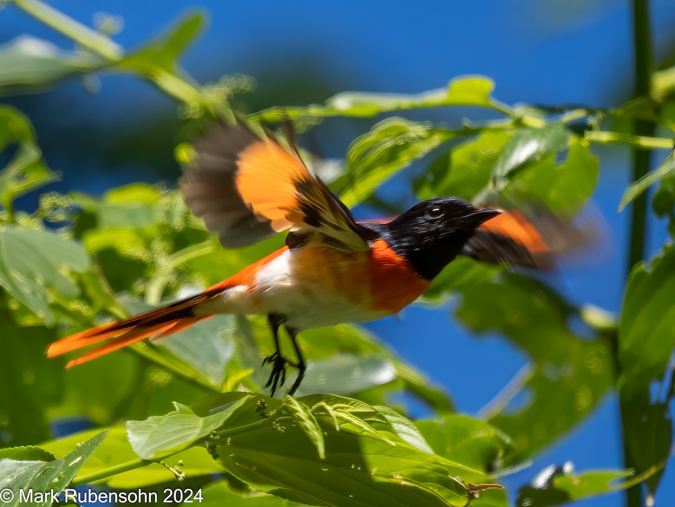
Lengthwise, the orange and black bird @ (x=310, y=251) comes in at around 160 mm.
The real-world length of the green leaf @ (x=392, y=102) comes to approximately 86 mm.
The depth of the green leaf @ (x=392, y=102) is 431 mm.
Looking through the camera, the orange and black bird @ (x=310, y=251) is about 363 mm away.
